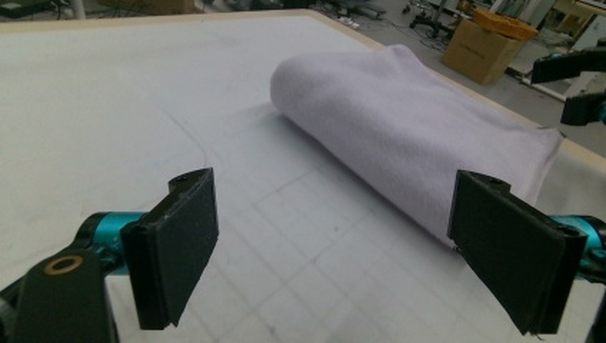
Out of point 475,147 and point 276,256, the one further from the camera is point 475,147.
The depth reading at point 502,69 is 244.9 centimeters.
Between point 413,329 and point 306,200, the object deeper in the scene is point 306,200.
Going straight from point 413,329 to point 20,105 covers 27.0 centimeters.
